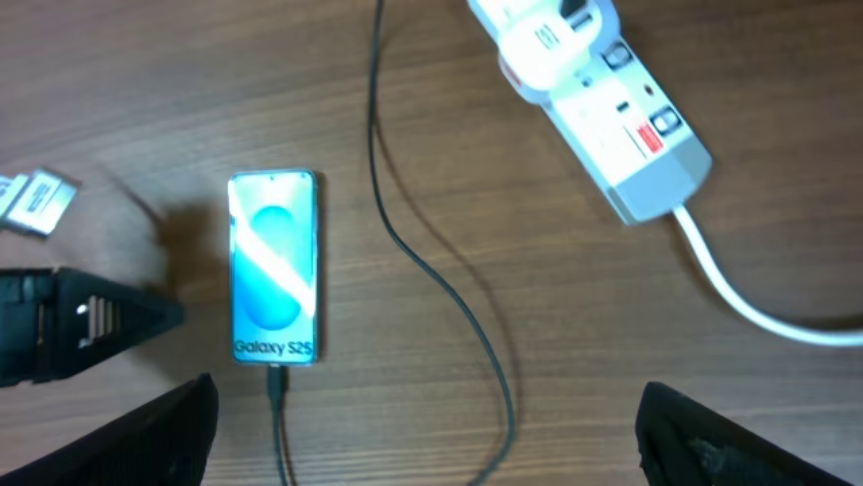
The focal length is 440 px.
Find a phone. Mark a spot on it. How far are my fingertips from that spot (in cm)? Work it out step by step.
Where the fingertips would meet: at (426, 402), depth ≈ 9.5 cm
Phone: at (274, 195), depth ≈ 33.4 cm
Ahead = object depth − fingertip depth = 33.4 − 9.5 = 23.9 cm
Right of the fingertips ≈ -11.7 cm
Down from the fingertips ≈ -7.0 cm
Straight-line distance = √(ahead² + right² + down²) = √(23.9² + (-11.7)² + (-7.0)²) = 27.5 cm
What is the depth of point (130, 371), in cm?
35.0
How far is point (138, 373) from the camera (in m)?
0.35
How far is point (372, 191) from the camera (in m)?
0.33
